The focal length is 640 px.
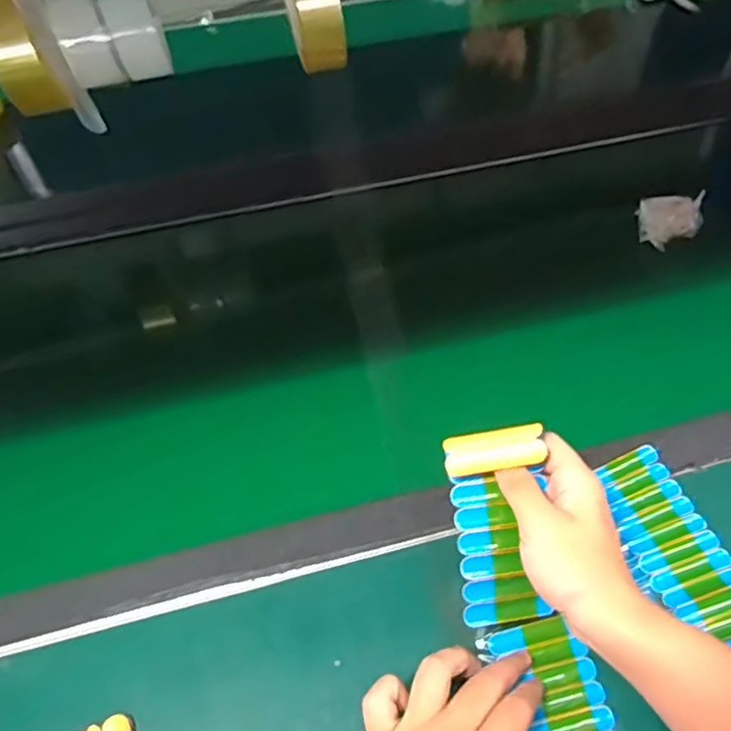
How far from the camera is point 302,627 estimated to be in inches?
16.93

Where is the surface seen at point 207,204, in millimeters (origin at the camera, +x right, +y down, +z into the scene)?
(-182, -187, 830)

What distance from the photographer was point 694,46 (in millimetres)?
1298

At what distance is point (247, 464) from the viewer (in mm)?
814

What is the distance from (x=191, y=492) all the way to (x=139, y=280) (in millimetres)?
291

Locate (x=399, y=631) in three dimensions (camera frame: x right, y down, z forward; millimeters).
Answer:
(23, 180, 418)

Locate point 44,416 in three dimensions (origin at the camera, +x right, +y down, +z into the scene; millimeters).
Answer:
(-331, 59, 725)

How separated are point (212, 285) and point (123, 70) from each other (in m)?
0.280

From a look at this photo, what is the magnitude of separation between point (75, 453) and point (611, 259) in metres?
0.624

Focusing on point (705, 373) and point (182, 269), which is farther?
point (182, 269)

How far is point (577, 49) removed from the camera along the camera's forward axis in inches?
56.99

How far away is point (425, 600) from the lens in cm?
42.7

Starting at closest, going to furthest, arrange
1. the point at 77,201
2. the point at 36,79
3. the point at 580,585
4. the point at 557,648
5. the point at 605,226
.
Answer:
the point at 580,585 < the point at 557,648 < the point at 36,79 < the point at 605,226 < the point at 77,201

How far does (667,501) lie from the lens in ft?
1.473

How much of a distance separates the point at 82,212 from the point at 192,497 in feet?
1.166

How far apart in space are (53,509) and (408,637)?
40.9 centimetres

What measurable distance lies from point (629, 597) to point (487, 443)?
0.126m

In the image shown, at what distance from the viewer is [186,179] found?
829 mm

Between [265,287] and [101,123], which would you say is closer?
[101,123]

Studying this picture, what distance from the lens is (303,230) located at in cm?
91.0

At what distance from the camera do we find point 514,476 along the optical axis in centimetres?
39.3

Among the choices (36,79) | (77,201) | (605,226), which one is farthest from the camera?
(77,201)
